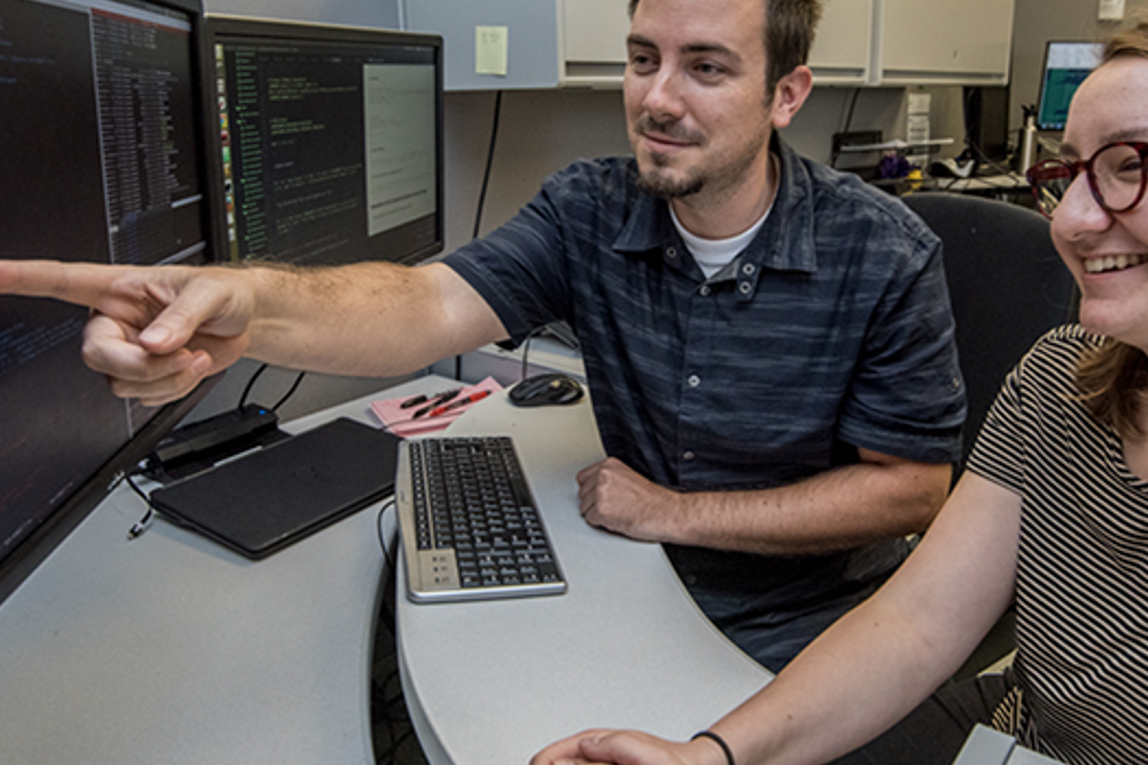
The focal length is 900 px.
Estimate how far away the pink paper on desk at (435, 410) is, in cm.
133.8
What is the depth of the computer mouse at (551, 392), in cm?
133.1
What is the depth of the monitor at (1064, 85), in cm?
326.4
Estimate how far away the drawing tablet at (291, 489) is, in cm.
105.9
